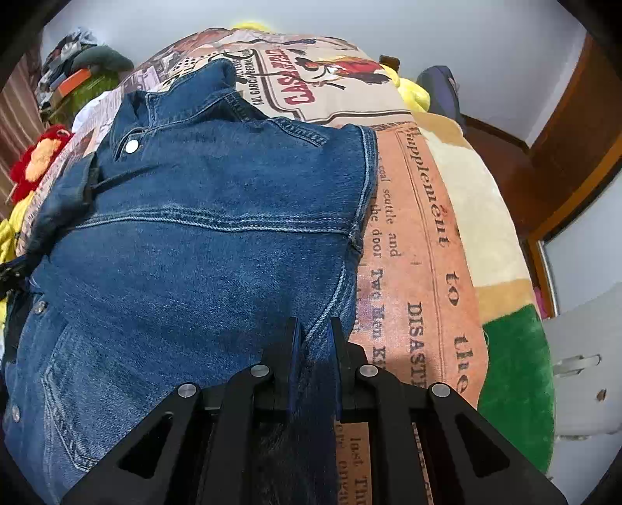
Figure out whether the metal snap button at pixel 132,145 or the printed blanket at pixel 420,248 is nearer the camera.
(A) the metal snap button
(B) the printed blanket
B

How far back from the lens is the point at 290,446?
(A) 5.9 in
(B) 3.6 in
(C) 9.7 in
B

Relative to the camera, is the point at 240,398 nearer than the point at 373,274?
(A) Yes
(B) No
A

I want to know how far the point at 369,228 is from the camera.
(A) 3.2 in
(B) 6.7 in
B

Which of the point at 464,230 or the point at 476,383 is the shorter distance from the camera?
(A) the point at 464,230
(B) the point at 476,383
B

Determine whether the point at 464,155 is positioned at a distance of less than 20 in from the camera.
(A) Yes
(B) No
A

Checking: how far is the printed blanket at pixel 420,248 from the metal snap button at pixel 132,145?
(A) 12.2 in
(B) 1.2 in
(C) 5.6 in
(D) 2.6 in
A

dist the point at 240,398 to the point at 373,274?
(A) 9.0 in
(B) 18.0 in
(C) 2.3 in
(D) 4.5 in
D

